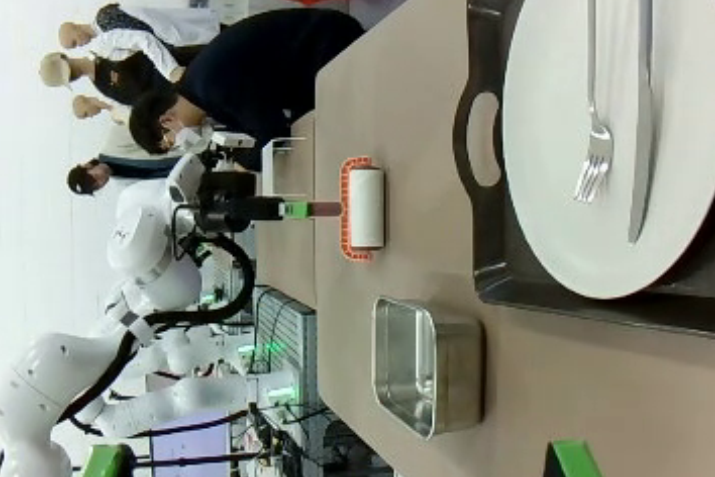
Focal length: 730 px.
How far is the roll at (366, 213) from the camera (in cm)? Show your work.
Physical size ≈ 10.2 cm
Opposite edges: (366, 168), (366, 247)
Size in the image = 247 - 168 = 79 px
Distance from the camera = focal length · physical size / size in the image = 730 · 10.2 / 79 = 94.3 cm
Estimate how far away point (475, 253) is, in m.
0.641
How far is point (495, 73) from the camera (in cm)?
62.8
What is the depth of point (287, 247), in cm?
253.1
